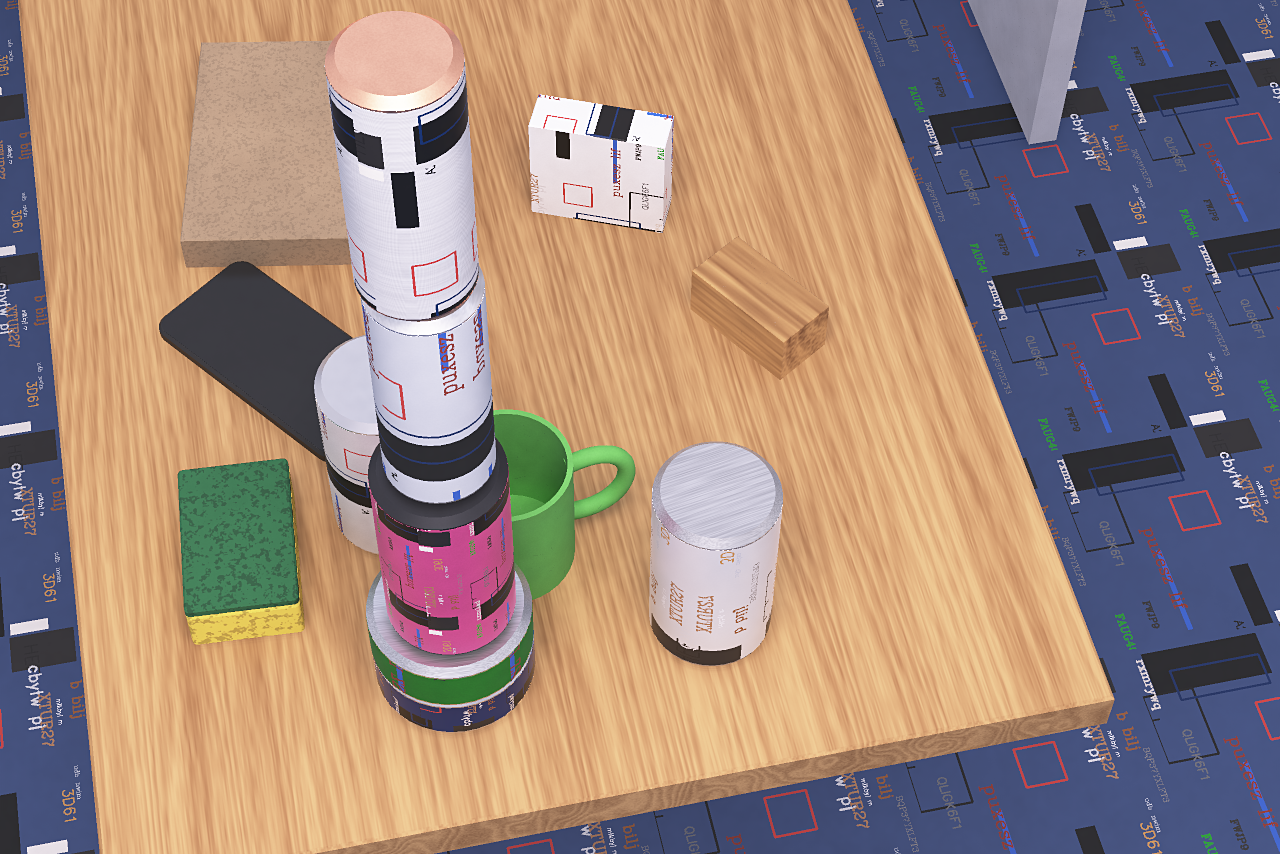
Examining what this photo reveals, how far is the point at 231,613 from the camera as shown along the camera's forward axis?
1267mm

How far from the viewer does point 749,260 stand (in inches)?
55.18

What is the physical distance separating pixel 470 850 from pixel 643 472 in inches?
36.79

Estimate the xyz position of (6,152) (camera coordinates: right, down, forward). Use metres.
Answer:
(-0.714, -0.309, 2.702)

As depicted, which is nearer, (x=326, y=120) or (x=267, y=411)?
(x=267, y=411)

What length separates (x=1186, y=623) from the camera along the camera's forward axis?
235.4 centimetres

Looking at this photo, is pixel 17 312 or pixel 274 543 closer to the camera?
pixel 274 543

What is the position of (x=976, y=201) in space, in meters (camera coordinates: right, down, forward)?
(0.375, -0.252, 2.674)

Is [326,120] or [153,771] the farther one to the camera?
[326,120]

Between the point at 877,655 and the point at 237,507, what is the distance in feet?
1.163

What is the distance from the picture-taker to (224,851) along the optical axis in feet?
3.991

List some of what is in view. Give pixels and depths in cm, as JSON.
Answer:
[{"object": "sponge", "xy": [240, 551], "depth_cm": 128.1}, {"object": "can", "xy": [405, 163], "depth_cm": 92.0}]

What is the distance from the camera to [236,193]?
1.442m

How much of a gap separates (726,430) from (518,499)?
5.05 inches

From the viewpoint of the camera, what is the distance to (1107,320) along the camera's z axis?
2.576 metres

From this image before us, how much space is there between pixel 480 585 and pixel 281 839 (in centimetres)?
18.2

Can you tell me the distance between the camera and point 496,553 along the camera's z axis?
1148 mm

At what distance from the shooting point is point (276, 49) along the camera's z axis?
1.513 meters
